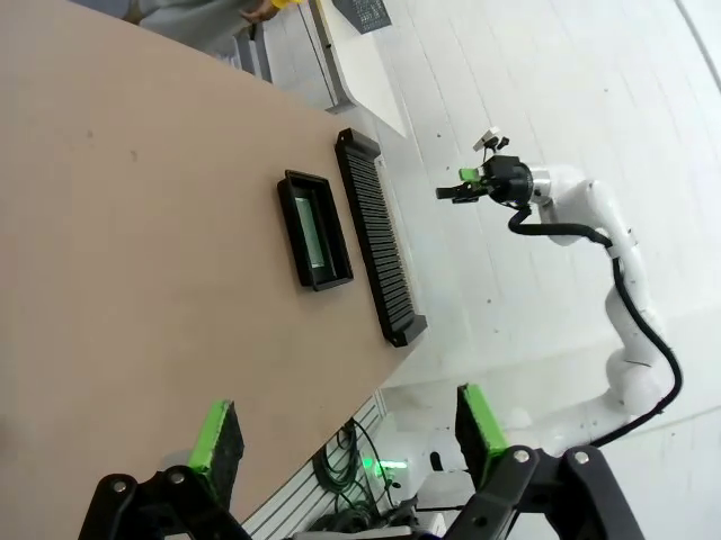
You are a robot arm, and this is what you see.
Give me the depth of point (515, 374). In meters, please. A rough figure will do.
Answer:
around 1.88 m
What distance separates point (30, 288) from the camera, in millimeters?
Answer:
around 242 mm
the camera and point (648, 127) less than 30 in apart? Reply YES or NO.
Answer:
NO
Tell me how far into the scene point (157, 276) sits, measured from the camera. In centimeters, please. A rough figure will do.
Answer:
around 37 cm
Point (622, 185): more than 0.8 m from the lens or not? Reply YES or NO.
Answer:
YES
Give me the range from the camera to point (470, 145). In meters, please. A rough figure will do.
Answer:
around 1.90 m
